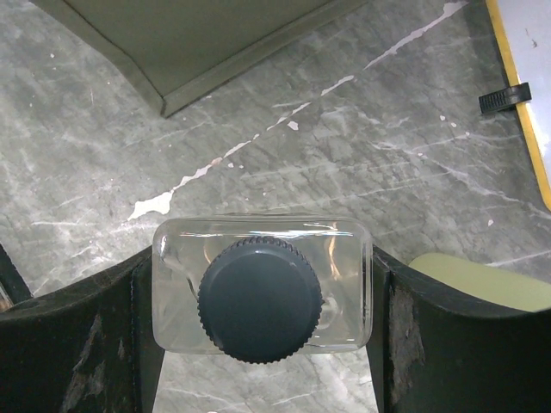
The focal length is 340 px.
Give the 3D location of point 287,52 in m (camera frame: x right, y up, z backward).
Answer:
(0.005, 0.125, -0.277)

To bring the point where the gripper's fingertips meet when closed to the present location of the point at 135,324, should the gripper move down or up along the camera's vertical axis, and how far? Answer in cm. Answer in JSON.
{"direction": "down", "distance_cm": 1.7}

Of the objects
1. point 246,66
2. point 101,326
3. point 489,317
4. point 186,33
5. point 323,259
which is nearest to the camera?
point 489,317

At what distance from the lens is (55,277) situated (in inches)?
10.80

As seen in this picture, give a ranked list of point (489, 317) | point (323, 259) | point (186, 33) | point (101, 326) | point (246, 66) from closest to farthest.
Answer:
point (489, 317) → point (101, 326) → point (323, 259) → point (186, 33) → point (246, 66)

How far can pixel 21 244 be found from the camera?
275 mm

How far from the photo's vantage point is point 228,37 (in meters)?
0.249

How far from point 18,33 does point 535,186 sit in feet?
1.459

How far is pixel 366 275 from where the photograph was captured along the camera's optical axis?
0.111m

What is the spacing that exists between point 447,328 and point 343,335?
4.8 centimetres

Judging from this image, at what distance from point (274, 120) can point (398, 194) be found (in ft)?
0.385

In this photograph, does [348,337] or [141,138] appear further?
[141,138]

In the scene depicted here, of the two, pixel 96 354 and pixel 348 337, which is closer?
pixel 96 354

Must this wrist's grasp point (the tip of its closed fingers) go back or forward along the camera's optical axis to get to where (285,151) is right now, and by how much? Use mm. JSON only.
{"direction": "forward", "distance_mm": 126}

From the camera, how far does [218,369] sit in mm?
271

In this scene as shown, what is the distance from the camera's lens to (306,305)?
91mm

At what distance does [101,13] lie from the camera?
17.8cm

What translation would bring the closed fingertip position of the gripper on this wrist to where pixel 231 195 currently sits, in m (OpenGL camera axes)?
(-0.038, 0.024, -0.125)

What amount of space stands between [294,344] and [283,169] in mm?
195

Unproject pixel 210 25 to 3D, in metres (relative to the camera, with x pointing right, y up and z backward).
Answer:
(-0.049, 0.122, -0.229)

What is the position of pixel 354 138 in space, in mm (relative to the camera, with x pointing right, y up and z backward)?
(59, 53, -275)

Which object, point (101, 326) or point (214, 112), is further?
point (214, 112)

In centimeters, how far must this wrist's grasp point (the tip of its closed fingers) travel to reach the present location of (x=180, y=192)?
15.1

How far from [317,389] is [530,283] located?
17.9 cm

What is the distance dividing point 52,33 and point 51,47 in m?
0.012

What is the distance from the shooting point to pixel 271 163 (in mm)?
275

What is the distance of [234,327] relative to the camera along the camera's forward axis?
9.1 cm
